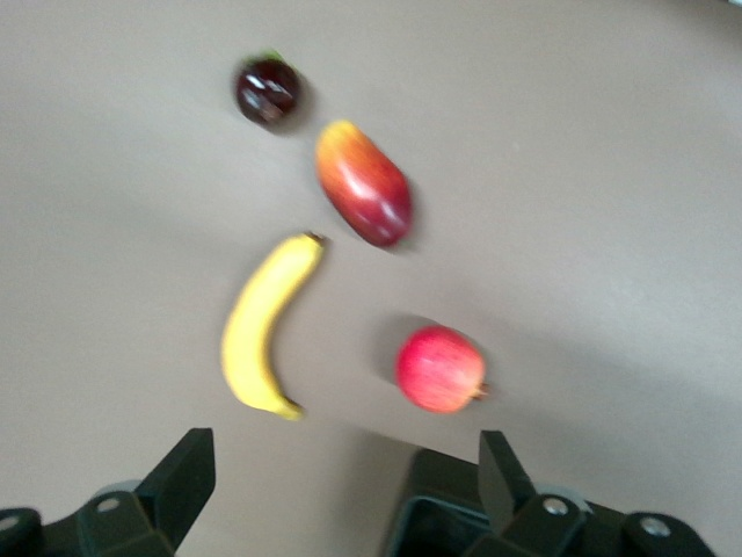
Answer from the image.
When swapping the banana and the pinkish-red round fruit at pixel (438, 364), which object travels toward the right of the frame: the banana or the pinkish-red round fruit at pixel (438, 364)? the banana
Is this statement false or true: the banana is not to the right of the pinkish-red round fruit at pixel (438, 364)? true
